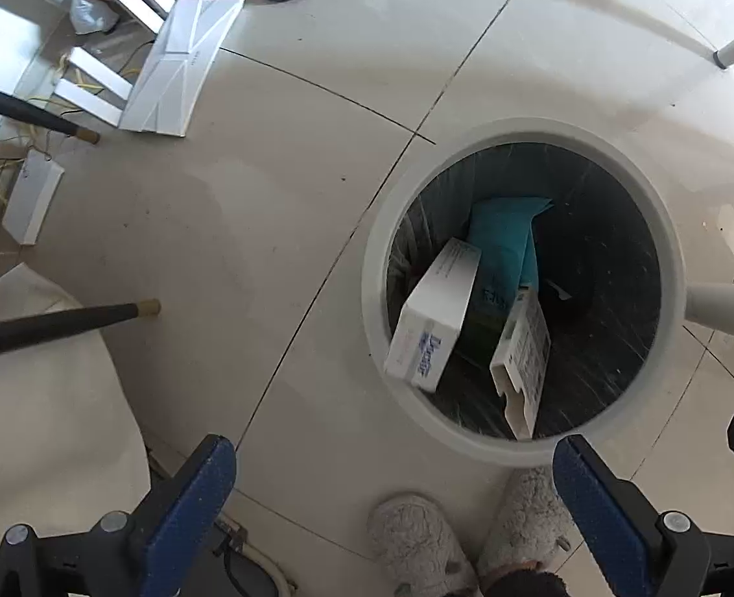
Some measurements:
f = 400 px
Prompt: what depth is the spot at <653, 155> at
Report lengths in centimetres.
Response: 47.3 centimetres

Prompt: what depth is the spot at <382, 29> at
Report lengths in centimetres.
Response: 49.3 centimetres

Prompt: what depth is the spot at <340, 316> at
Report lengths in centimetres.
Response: 52.3 centimetres

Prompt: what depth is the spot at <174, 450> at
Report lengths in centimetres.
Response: 55.6 centimetres

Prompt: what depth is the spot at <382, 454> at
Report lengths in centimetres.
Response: 53.0 centimetres

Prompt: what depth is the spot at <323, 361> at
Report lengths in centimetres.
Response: 52.8 centimetres

